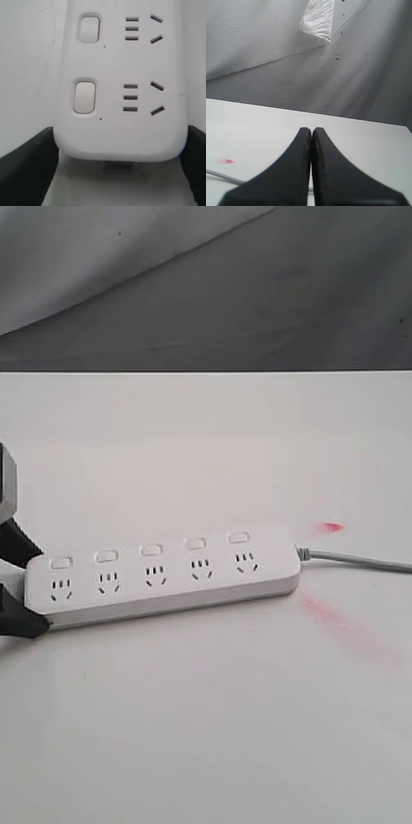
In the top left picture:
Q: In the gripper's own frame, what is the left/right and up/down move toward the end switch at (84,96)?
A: Left: 1.8cm and up: 3.5cm
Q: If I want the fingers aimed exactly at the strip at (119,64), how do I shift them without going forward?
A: Left: 0.1cm and up: 4.8cm
